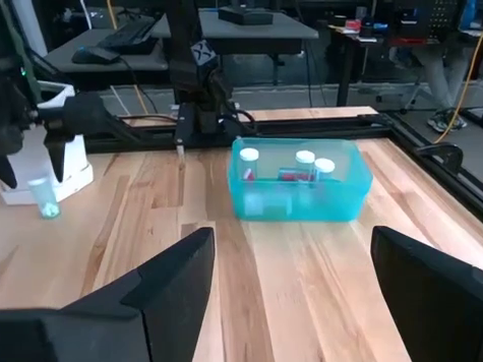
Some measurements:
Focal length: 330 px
As seen in the photo, from the gripper the bottle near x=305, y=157 is off to the right.
camera-frame move from the teal bin near x=287, y=188 to the cap near x=249, y=154: 49 millimeters left, 48 millimeters up and 57 millimeters forward
